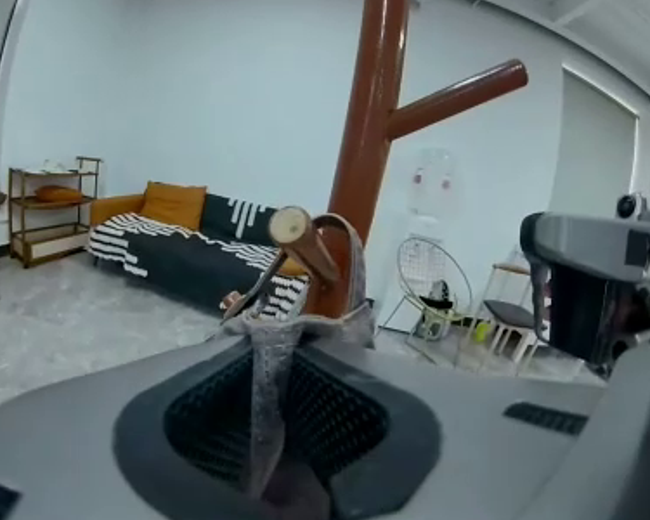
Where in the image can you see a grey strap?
(269,366)

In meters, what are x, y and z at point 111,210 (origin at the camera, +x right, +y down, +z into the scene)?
(-1.511, -0.304, 1.460)

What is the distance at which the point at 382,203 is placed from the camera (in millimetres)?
1909

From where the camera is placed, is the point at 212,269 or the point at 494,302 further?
the point at 494,302

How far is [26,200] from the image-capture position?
1.029 metres

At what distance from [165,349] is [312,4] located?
2544mm

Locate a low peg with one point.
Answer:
(290, 226)

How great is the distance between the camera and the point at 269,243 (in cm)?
191.7

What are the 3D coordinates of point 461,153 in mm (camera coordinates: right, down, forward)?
(1050, -746, 1810)

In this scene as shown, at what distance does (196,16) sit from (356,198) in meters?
2.510

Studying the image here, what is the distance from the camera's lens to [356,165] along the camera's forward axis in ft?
0.553

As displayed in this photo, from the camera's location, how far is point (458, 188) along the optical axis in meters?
1.877

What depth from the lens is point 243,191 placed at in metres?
1.886

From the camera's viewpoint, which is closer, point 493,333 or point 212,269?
point 212,269

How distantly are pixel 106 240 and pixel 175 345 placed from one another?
883mm

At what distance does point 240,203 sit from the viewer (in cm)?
189.3

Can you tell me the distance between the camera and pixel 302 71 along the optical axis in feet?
5.294

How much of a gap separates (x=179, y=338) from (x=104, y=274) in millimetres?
854
